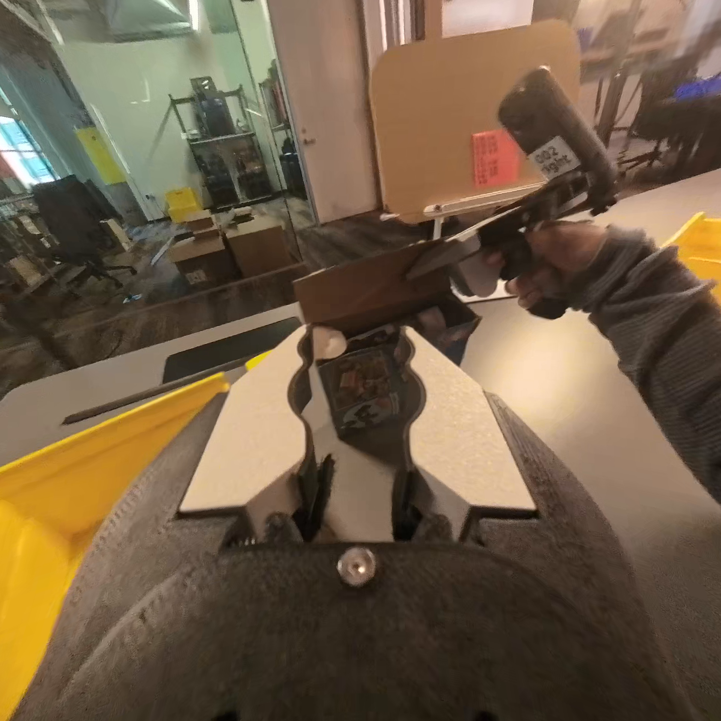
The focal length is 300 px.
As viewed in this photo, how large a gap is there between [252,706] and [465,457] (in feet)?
0.18

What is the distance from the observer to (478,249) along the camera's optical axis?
0.814 feet

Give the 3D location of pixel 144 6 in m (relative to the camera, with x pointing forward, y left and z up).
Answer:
(4.150, 2.960, 4.861)

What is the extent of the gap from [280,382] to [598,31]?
2.75 metres

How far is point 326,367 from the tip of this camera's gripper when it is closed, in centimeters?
10.6

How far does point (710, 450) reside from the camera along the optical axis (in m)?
0.21

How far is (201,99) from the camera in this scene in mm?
4498

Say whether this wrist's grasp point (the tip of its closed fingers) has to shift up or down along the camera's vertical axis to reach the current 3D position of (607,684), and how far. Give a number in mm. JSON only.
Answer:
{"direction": "down", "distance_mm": 57}

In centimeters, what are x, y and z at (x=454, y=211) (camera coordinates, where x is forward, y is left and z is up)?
(51.3, -15.9, 25.2)

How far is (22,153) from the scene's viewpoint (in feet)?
12.96

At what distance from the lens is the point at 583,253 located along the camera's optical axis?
0.792ft

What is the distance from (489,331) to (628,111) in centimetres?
431.6

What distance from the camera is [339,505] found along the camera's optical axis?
30.0cm

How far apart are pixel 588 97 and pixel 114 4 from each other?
597.7 cm

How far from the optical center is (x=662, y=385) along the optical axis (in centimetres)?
23.1

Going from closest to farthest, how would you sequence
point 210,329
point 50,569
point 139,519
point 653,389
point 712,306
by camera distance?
point 139,519, point 712,306, point 653,389, point 50,569, point 210,329

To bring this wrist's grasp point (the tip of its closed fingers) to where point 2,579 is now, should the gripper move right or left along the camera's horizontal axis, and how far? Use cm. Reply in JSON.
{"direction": "left", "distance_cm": 26.9}

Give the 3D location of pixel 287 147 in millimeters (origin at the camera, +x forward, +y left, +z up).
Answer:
(4433, 1065, 3123)

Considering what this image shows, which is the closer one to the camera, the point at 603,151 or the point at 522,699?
the point at 522,699

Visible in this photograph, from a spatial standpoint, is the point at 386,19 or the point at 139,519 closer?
the point at 139,519

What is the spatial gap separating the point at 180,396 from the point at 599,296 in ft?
1.31

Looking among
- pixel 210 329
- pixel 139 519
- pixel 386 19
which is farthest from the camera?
pixel 386 19

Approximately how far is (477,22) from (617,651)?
550.8cm

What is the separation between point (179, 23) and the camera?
4.36 m

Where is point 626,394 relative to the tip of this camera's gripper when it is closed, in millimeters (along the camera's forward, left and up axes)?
(206, -315, -56)

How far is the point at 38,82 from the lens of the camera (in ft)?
13.05

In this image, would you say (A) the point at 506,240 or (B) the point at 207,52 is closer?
(A) the point at 506,240
